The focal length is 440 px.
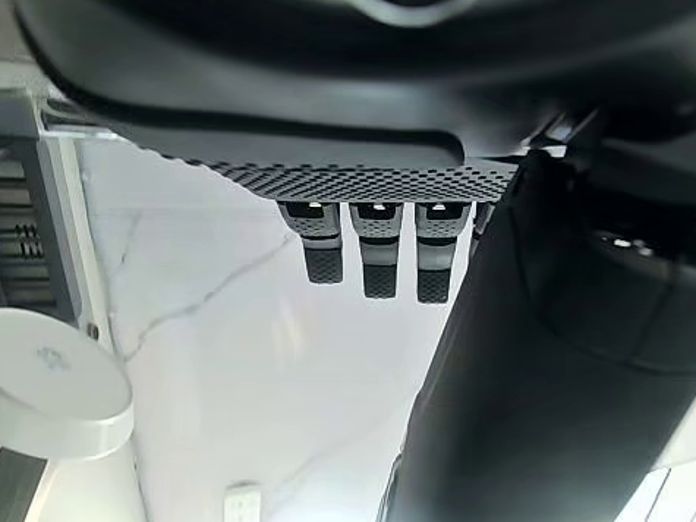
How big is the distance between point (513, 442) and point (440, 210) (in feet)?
0.317

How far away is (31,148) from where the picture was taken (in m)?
0.507

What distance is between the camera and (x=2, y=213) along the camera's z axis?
1.685 ft

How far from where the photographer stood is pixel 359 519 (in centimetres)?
105.4

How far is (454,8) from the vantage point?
0.149 feet

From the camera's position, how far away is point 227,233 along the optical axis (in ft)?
2.407

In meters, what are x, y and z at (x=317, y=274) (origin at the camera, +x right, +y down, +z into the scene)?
(-0.014, 0.007, 0.207)

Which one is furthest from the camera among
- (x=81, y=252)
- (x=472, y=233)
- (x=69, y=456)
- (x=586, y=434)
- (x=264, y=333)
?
(x=264, y=333)

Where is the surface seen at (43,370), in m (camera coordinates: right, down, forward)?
(-0.264, 0.097, 0.423)

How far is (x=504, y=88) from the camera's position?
5.1 centimetres

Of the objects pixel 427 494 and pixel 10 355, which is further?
pixel 10 355

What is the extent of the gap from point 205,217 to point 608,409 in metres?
0.712

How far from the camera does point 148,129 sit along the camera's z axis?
66 mm

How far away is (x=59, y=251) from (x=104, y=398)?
199 mm

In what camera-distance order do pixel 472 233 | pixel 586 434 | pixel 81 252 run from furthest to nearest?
pixel 81 252
pixel 472 233
pixel 586 434

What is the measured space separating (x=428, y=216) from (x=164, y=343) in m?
0.709

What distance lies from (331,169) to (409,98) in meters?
0.043

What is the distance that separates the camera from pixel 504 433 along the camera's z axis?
6.2 centimetres

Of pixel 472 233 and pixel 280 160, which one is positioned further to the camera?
pixel 472 233

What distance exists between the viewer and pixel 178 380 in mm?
794

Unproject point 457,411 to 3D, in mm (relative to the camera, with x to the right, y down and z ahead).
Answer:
(17, 23, 65)

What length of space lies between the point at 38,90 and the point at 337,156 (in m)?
0.543

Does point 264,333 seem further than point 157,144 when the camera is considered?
Yes
